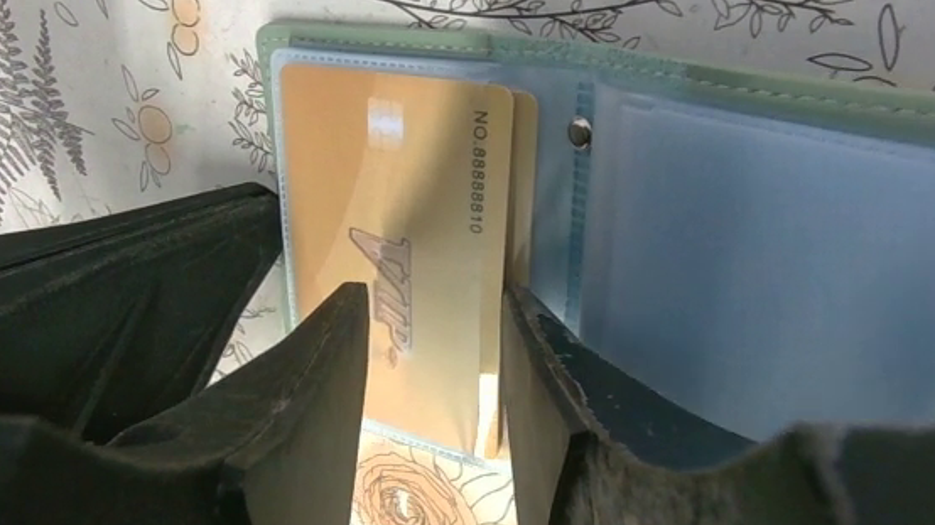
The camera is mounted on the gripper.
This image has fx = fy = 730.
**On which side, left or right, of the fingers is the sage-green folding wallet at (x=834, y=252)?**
Right.

